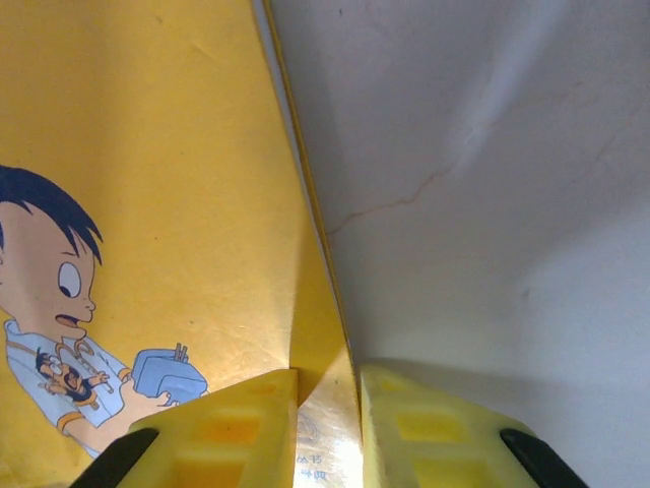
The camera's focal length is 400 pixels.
The photo places the surface at (x=123, y=336) at a depth of 4.0 in.
The z-distance from the camera to the surface at (x=325, y=128) is 3.0 in.
By my estimate, the surface at (x=369, y=398) is 2.9 in from the camera.
Out of the surface at (x=185, y=251) and the surface at (x=614, y=132), closest to the camera is the surface at (x=614, y=132).
A string stretched from the surface at (x=325, y=128) to the surface at (x=437, y=145) would measure 0.8 in.
The surface at (x=280, y=411) appears at a camera distance of 2.7 in.
